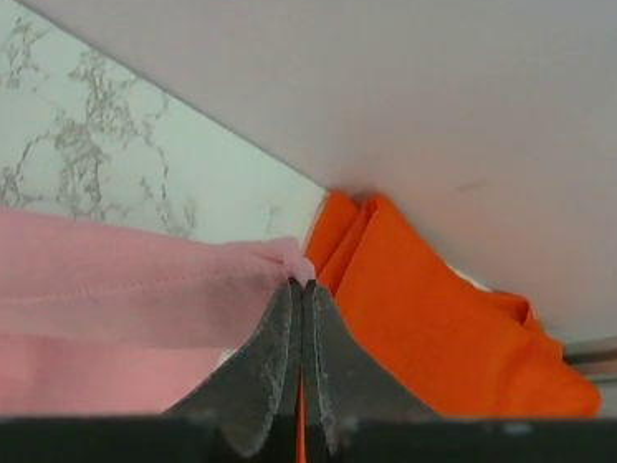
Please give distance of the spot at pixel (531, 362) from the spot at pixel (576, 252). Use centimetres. Around 8.8cm, point to point.
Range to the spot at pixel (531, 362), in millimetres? Depth: 445mm.
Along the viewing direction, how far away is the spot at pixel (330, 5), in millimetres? I'd say 288mm.
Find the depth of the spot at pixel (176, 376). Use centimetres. The depth is 30.9cm.
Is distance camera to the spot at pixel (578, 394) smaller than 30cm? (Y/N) N
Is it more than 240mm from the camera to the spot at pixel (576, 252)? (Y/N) Y
